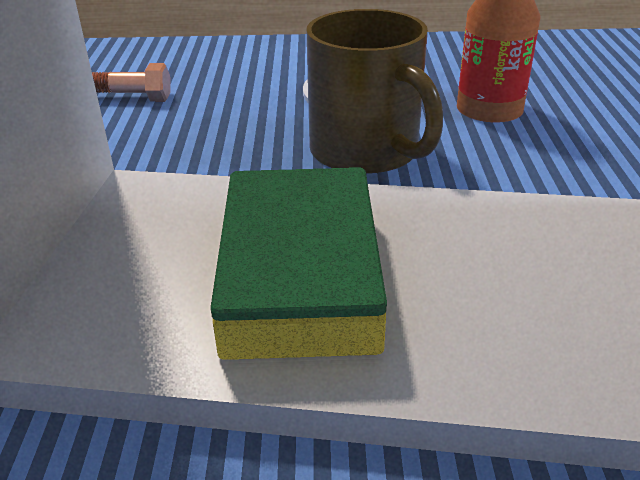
point (622, 410) camera distance	250 mm.
estimated depth of the mug at (370, 90)	389 mm.
greater camera distance (the sponge at (298, 267), the bolt at (136, 82))	The bolt.
measured distance the sponge at (298, 267) to point (527, 196)	157 mm.
point (456, 260) distance to camera	324 mm.
point (606, 453) depth	245 mm.
spatial distance the bolt at (136, 82) to the mug at (370, 90)	205 mm.
